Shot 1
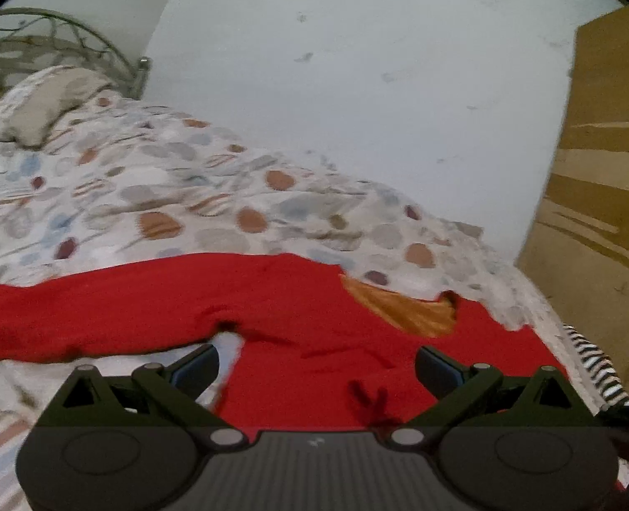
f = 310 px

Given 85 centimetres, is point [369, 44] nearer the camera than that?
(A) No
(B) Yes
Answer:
A
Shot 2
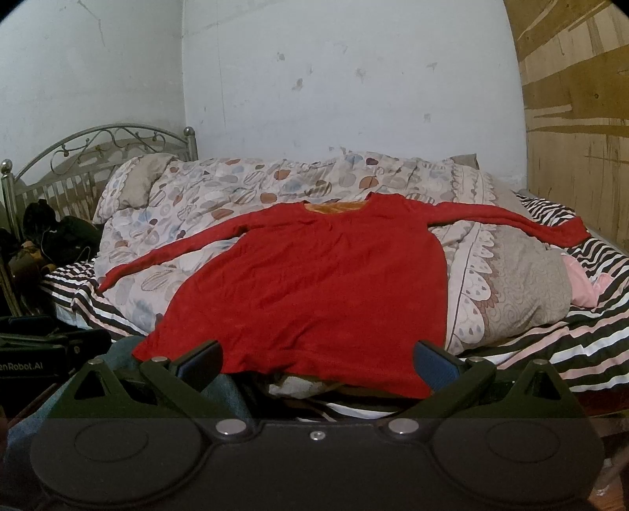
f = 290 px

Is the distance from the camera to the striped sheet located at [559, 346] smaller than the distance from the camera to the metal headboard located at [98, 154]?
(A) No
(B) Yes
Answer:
B
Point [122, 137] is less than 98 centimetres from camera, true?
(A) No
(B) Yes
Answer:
A
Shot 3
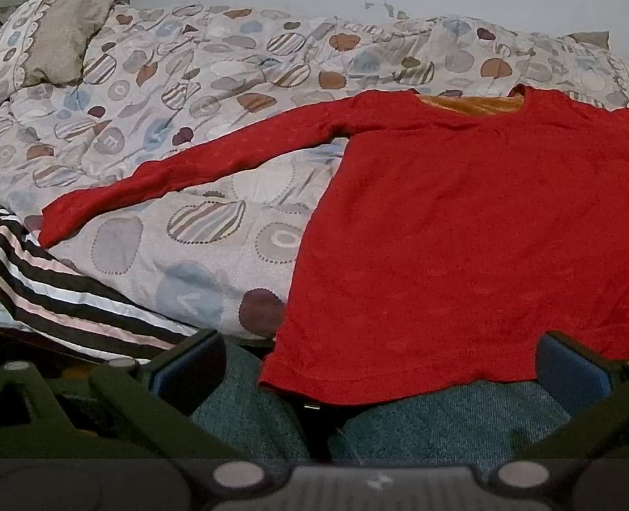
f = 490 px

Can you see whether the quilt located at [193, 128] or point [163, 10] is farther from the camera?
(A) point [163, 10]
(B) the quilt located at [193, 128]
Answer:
A
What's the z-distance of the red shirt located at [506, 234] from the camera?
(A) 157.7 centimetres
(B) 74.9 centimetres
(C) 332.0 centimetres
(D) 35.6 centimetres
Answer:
D
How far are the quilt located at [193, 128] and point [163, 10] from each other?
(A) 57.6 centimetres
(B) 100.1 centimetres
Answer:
A
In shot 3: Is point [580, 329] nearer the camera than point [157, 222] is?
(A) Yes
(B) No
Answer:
A
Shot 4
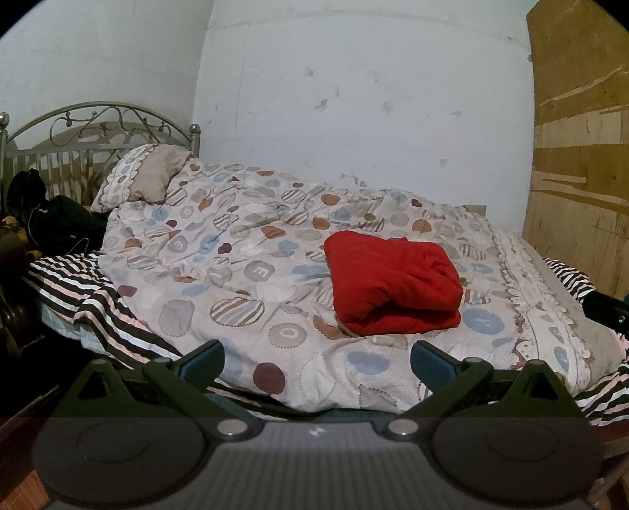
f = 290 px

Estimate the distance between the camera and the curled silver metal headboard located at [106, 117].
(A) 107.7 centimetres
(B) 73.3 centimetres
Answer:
A
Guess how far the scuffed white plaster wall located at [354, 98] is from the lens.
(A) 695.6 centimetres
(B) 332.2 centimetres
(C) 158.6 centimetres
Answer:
C
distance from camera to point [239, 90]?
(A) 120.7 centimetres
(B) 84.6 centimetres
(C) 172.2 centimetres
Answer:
C
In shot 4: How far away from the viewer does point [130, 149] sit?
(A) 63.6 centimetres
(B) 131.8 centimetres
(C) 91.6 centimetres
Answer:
B
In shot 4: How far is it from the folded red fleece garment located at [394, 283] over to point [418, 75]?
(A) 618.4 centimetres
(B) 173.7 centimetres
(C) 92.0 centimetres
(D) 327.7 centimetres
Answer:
B
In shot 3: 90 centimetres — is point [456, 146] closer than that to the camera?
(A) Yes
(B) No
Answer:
A
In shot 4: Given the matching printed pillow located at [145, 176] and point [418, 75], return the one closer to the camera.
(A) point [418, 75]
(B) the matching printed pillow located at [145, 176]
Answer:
B
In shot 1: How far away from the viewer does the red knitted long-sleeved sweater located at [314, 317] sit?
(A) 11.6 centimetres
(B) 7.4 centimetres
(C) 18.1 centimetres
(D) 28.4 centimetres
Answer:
D
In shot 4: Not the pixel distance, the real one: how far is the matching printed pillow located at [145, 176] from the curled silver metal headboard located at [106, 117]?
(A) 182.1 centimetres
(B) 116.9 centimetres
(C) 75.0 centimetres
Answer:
C
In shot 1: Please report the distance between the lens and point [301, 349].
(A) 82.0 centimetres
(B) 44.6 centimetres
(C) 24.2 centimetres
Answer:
C
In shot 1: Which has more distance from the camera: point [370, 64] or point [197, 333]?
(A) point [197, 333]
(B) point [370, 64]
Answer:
B
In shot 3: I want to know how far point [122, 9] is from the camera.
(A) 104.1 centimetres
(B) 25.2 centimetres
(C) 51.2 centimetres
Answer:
A
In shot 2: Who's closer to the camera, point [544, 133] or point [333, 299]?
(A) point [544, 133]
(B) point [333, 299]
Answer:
B
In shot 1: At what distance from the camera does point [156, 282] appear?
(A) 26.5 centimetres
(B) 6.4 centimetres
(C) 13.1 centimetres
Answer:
A
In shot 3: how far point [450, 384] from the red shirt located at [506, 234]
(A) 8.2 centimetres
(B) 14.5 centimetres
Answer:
B
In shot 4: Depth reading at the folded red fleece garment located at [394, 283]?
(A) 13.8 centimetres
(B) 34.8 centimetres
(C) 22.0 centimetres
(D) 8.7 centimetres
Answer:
B
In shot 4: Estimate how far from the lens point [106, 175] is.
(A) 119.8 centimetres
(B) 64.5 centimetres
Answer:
A
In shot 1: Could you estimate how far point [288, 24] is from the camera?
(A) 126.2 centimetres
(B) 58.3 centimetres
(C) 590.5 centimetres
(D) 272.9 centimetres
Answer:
A
